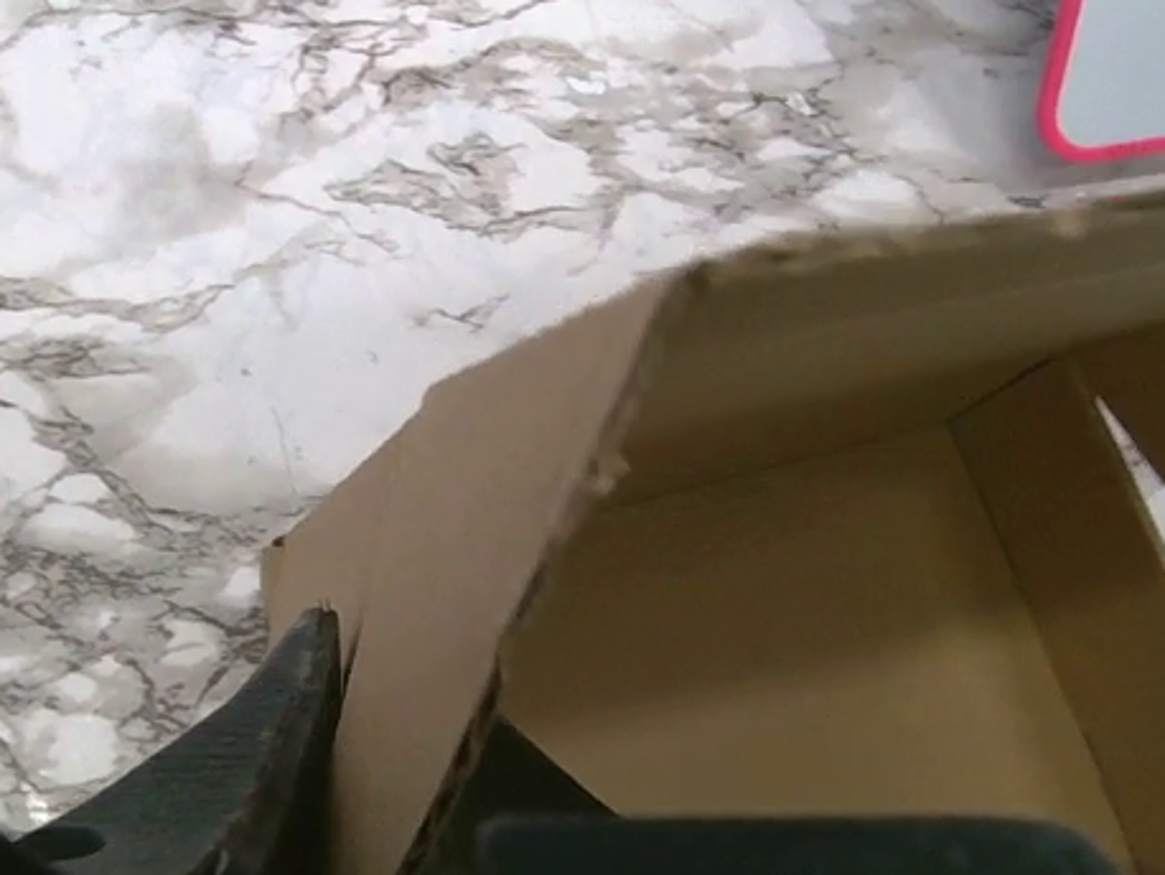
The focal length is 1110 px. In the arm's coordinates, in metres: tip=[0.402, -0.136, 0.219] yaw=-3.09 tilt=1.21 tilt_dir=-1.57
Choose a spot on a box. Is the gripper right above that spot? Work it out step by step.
Box: at (749, 537)
Going straight down, the gripper lands at: (304, 771)
Gap right in the image ≈ 0.133 m
Gap up in the image ≈ 0.067 m
Image right, in the arm's axes = (cos(yaw), sin(yaw)) = (cos(-3.09), sin(-3.09)) = (-0.999, -0.052)
Image up, in the arm's axes = (-sin(yaw), cos(yaw)) = (0.052, -0.999)
Move = gap right * image right + gap up * image up = 0.133 * (-0.999, -0.052) + 0.067 * (0.052, -0.999) = (-0.129, -0.074) m
Goal = tip + move = (0.402, -0.136) + (-0.129, -0.074) = (0.273, -0.210) m
Length of the move = sqrt((-0.129)^2 + (-0.074)^2) = 0.149 m
Lined up (within 0.02 m)? 0.149 >= 0.02, so no
